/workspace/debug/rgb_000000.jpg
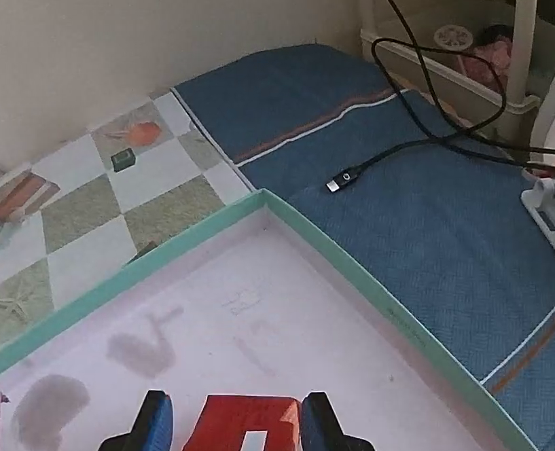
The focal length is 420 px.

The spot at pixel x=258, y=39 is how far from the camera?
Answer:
Depth: 17.2 in.
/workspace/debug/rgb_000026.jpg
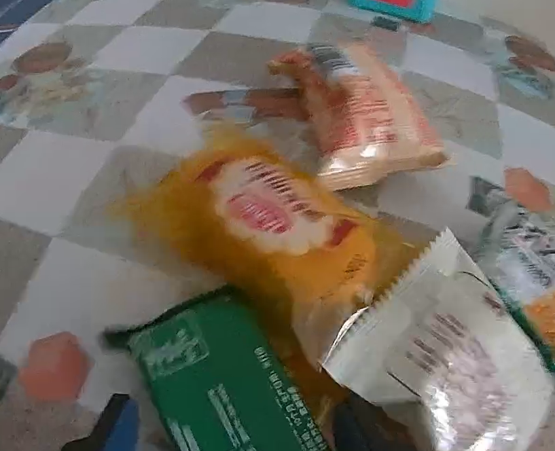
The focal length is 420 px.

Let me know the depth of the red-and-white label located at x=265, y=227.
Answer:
The depth is 4.8 in.
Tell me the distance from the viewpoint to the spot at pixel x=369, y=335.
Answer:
Around 4.5 in.
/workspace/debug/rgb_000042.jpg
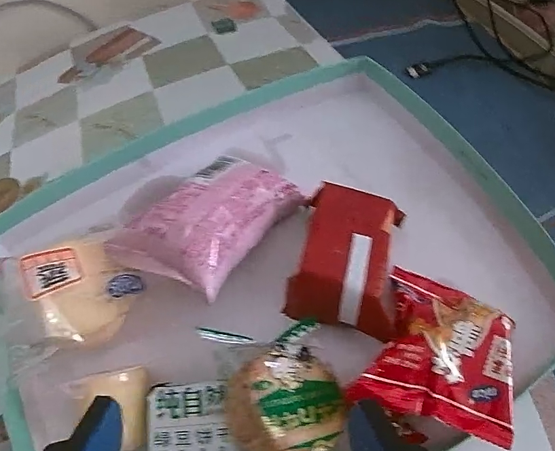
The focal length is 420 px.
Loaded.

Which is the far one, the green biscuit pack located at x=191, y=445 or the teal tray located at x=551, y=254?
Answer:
The teal tray is deeper.
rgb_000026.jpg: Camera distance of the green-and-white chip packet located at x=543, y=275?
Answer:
The camera is 5.4 in from the green-and-white chip packet located at x=543, y=275.
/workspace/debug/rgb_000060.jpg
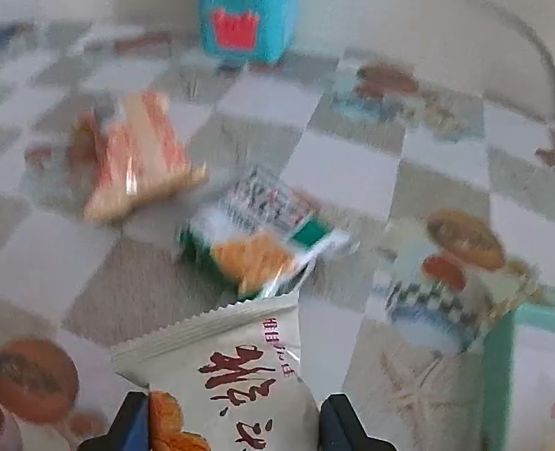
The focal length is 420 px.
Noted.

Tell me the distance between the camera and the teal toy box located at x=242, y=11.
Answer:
It's about 11.8 in away.
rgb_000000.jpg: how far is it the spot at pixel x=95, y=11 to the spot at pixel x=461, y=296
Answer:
Around 14.9 in.
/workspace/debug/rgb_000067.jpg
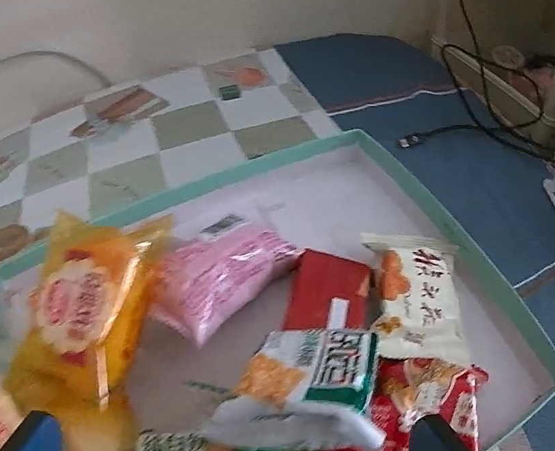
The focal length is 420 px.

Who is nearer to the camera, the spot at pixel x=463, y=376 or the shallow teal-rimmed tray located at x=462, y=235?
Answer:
The spot at pixel x=463, y=376 is nearer.
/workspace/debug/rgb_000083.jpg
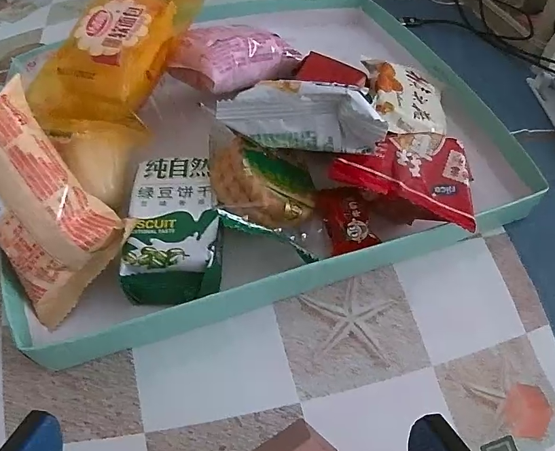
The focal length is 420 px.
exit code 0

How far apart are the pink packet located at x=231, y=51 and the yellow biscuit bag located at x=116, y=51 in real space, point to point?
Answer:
Best guess: 2.8 in.
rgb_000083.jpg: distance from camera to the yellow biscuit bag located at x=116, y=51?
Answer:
6.6 in.
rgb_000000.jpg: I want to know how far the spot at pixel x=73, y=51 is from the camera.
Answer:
Somewhere near 13.5 in.
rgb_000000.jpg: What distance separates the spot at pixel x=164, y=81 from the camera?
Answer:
Somewhere near 16.2 in.
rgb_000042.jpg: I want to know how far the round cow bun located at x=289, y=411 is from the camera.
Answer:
It's 5.8 in away.
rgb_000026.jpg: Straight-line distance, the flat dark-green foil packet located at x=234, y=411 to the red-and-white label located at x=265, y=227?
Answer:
Somewhere around 2.1 in.
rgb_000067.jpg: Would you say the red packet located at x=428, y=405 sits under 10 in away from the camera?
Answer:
Yes
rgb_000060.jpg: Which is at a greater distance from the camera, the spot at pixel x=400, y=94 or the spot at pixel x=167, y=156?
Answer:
The spot at pixel x=400, y=94.
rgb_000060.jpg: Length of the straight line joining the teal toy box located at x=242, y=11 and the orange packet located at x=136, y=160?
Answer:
That's roughly 6.9 in.
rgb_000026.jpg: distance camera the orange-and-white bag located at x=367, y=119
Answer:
Roughly 6.6 in.
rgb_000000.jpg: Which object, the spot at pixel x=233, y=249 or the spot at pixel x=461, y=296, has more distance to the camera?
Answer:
The spot at pixel x=233, y=249 is further away.
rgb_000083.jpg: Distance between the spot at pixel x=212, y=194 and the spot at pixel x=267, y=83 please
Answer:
2.1 in or so.
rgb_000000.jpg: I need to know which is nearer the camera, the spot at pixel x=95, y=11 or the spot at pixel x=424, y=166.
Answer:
The spot at pixel x=424, y=166, it seems.
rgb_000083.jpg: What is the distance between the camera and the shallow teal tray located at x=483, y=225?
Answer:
Maybe 8.3 in.
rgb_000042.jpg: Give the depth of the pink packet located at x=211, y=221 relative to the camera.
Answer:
About 7.1 in.
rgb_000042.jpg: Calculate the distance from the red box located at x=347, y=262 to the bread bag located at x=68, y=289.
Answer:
I'd say 5.0 in.
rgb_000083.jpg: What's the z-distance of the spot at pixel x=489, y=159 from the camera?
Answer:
9.9 in.
